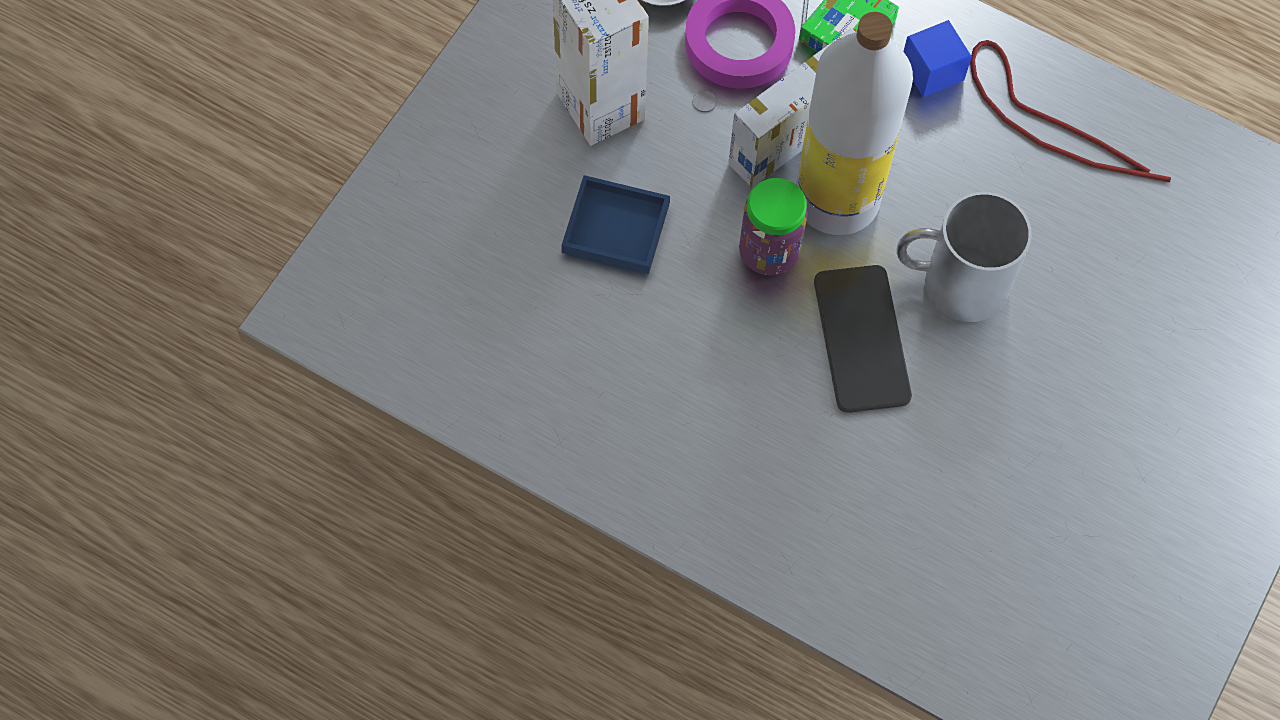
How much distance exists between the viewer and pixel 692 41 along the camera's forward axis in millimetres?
2079

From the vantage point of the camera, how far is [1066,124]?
6.781ft

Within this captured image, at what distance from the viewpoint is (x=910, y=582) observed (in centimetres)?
186.7

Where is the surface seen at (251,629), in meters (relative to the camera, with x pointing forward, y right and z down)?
(2.473, -0.482, 0.334)

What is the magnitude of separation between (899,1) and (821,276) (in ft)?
1.139

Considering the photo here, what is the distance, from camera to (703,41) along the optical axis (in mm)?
2079

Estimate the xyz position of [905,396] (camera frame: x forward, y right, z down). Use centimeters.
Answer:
(193.6, 25.8, 3.5)

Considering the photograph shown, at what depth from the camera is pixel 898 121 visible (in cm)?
184.5

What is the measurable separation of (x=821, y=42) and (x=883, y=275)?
271mm

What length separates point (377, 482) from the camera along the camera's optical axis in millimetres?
2555

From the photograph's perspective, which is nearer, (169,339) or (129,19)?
(169,339)

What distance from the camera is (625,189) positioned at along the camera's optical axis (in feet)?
6.610

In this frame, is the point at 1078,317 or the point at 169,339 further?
the point at 169,339

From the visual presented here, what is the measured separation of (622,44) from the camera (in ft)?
6.273

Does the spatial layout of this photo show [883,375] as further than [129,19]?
No

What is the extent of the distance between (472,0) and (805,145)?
1.059 m

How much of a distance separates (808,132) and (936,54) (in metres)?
0.227
